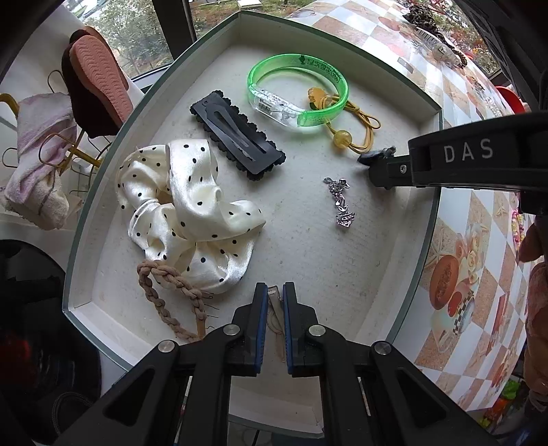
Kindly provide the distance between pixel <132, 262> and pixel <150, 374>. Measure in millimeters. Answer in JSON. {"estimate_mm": 100}
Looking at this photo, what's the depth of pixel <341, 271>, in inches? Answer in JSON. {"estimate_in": 5}
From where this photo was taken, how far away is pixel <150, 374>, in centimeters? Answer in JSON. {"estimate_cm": 5}
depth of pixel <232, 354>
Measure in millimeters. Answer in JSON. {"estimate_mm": 66}
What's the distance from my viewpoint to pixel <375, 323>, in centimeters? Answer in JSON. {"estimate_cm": 13}
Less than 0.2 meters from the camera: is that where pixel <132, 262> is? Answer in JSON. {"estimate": true}
